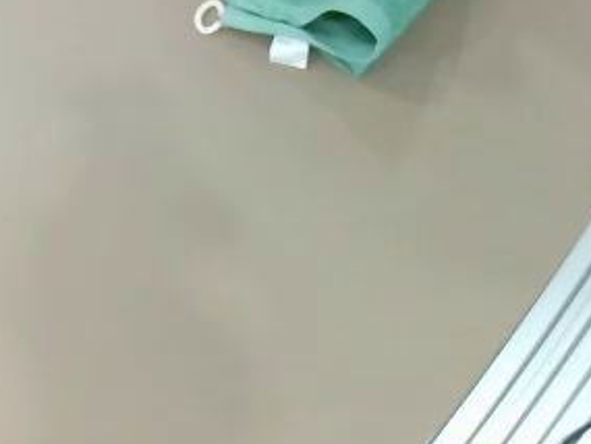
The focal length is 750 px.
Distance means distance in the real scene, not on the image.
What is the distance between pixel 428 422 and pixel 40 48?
18.59 inches

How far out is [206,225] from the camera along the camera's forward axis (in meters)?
0.618

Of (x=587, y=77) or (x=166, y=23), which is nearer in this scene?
(x=587, y=77)

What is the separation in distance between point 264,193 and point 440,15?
216 mm

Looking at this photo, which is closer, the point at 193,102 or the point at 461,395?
the point at 461,395

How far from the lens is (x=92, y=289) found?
619mm

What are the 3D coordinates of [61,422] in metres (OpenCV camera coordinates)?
(-0.199, 0.170, 0.605)

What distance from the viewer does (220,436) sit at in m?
0.593

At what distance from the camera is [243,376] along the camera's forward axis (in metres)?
0.598

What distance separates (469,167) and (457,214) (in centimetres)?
4.1

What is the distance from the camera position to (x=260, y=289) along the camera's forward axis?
60.7 cm

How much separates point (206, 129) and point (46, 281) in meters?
0.189

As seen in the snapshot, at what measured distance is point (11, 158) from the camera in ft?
2.106

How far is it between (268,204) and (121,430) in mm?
225

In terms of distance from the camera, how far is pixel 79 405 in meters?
0.606

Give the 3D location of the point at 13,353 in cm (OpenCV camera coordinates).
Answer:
(-24.5, 11.3, 61.7)

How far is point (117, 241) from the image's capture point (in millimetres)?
623

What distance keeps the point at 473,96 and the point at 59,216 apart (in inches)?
14.47

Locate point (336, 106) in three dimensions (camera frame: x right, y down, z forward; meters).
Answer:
(0.035, -0.096, 0.622)

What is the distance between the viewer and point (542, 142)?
60.3 cm
